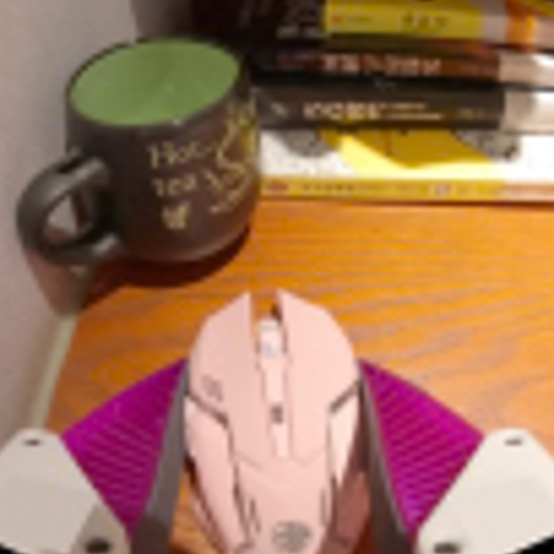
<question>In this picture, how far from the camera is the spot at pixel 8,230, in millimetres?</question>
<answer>About 167 millimetres.</answer>
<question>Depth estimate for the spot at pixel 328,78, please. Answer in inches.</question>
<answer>I'd estimate 10.3 inches.</answer>
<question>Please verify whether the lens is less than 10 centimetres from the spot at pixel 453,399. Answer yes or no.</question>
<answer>No.</answer>
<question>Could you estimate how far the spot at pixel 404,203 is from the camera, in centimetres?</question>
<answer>Roughly 27.5 centimetres.</answer>
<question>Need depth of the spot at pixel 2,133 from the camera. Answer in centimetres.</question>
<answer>It's 15.4 centimetres away.</answer>
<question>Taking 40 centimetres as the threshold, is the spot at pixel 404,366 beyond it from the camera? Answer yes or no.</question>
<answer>No.</answer>
